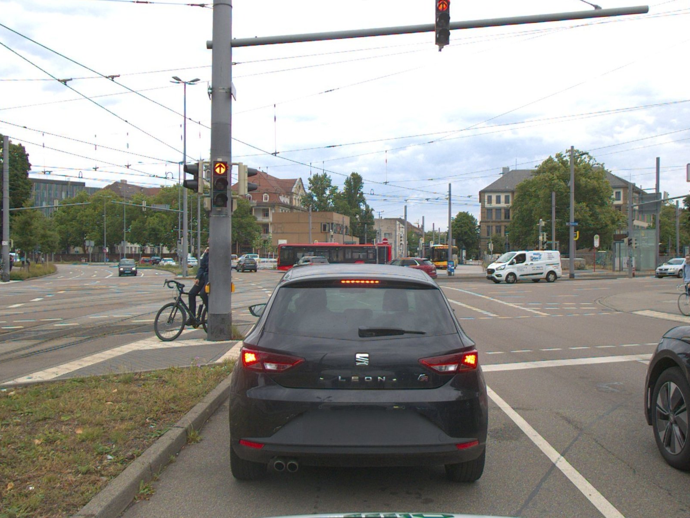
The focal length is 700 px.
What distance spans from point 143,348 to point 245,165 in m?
3.69

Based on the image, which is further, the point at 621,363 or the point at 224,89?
the point at 224,89

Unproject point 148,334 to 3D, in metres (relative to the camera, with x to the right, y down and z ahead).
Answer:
(-4.06, 1.49, 14.48)

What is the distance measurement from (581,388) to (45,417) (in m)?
5.97

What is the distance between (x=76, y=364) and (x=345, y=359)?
23.7 ft

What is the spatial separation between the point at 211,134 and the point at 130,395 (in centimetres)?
669

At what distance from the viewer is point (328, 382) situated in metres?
4.18

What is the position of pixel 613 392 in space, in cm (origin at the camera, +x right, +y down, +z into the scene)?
(320, 151, 824)

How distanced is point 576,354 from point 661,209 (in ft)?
147

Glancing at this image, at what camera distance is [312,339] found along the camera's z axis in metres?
4.15

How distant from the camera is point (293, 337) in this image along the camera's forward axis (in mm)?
4273

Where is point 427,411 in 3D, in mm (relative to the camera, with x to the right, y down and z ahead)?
(485, 852, 4077)

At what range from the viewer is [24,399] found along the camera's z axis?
7.14m

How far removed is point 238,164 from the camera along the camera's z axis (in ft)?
42.9

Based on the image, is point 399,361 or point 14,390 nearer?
point 399,361

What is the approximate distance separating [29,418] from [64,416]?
288 mm

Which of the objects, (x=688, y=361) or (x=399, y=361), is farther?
(x=688, y=361)

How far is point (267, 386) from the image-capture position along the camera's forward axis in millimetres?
4217

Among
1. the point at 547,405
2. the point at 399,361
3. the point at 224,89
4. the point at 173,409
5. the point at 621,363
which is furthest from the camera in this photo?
the point at 224,89

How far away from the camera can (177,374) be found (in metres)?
8.75

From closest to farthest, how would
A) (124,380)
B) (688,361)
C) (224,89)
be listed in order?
(688,361) → (124,380) → (224,89)

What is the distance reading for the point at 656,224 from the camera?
54963 mm

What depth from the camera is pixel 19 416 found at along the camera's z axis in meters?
6.50
